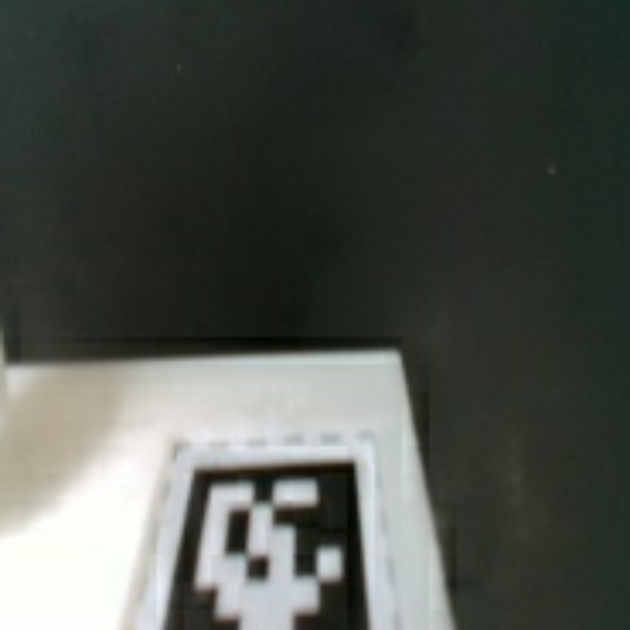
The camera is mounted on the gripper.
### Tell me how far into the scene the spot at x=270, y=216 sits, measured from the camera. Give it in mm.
125 mm

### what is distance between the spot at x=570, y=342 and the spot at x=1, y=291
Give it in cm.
13.8 cm

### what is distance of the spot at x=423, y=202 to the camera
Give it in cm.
12.4 cm

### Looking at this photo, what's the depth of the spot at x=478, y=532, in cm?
14.4 cm

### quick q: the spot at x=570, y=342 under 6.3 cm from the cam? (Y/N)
N

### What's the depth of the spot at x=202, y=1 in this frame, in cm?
11.5 cm

